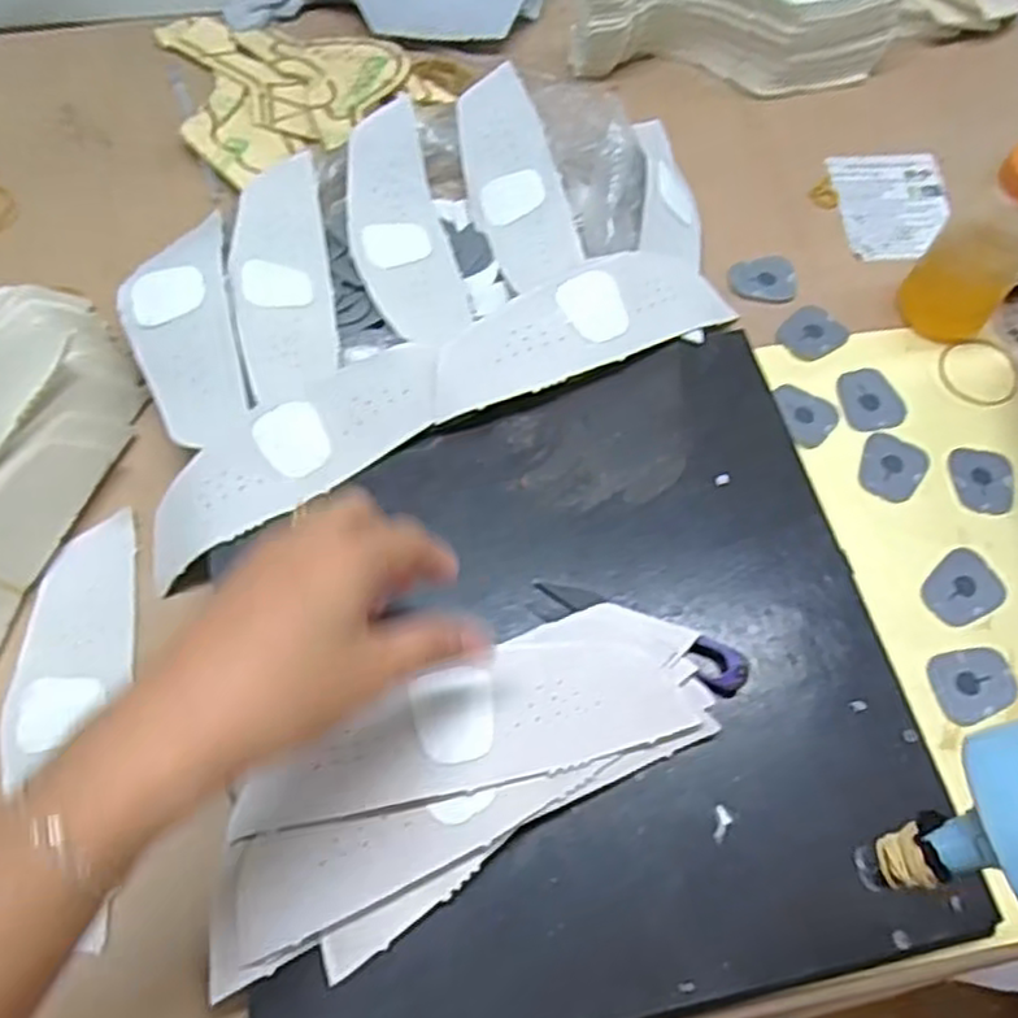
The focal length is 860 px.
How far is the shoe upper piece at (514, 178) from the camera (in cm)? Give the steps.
Edge pixels: (478, 82), (548, 283)
Physical span ≈ 12.9 cm
Span in pixels = √((548 - 478)² + (283 - 82)²) = 213 px
Distance from the camera = focal length × physical span / span in pixels = 860 × 12.9 / 213 = 52.1 cm
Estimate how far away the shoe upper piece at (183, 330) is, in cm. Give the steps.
Edge pixels: (169, 245), (199, 449)
Physical span ≈ 11.1 cm
Span in pixels = √((199 - 169)² + (449 - 245)²) = 206 px
Distance from the camera = focal length × physical span / span in pixels = 860 × 11.1 / 206 = 46.3 cm
